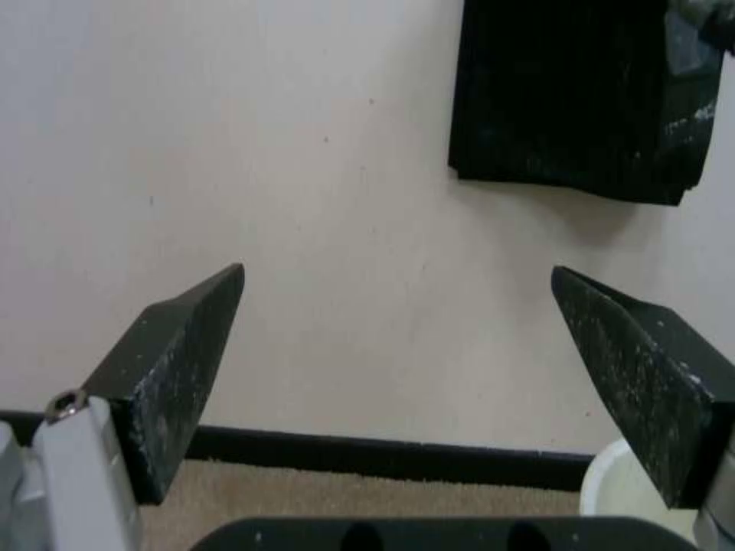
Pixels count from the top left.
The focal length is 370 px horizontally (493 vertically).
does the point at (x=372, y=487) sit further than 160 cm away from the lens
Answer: nope
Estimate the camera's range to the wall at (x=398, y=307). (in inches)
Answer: 22.6 in
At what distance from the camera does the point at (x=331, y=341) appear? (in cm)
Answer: 59.6 cm
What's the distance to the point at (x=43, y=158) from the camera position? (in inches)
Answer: 21.3 in
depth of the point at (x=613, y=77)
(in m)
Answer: 0.418 m
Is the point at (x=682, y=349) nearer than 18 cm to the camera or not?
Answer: yep
